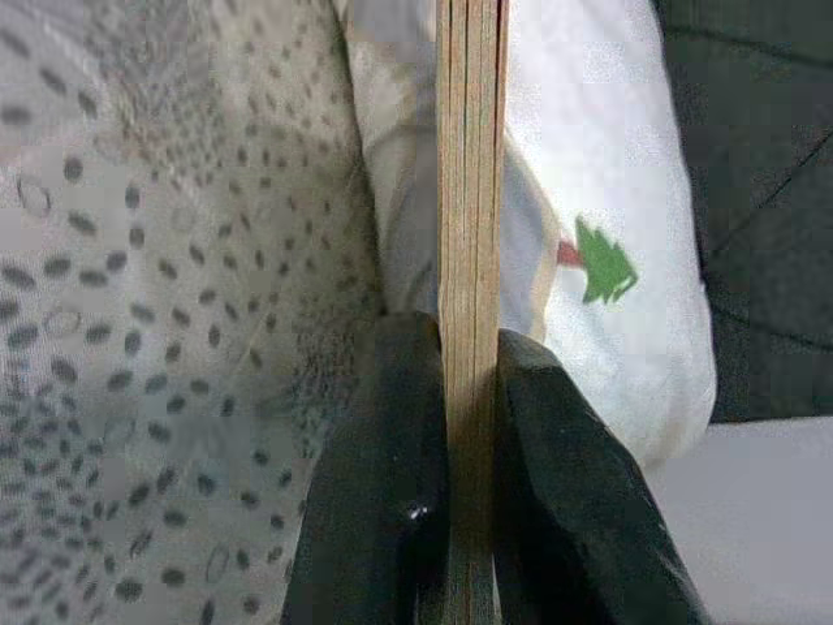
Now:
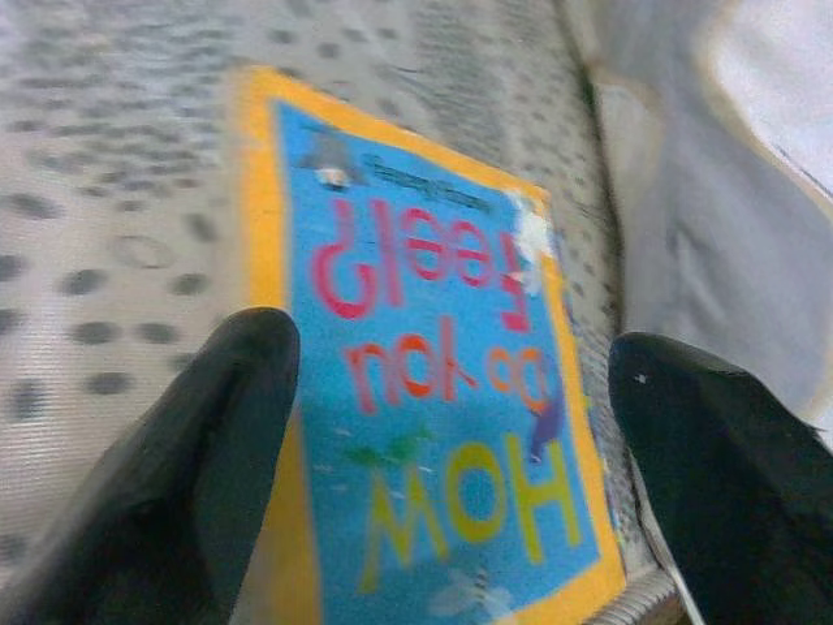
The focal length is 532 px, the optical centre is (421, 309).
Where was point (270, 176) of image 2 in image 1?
out of view
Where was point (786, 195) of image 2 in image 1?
hidden
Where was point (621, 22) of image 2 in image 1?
out of view
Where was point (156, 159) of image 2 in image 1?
out of view
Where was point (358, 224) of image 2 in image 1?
out of view
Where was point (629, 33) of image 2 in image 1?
out of view
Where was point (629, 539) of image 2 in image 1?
hidden
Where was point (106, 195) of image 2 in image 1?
out of view
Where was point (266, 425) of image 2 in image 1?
on the gripper
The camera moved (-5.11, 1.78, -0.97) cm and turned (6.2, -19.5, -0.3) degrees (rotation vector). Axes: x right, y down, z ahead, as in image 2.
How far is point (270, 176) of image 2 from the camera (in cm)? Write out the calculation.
In image 1: out of view, so can't triangulate
Estimated depth ~ 14.9 cm
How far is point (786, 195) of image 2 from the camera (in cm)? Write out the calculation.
In image 1: hidden, so can't triangulate
Estimated depth ~ 24.1 cm
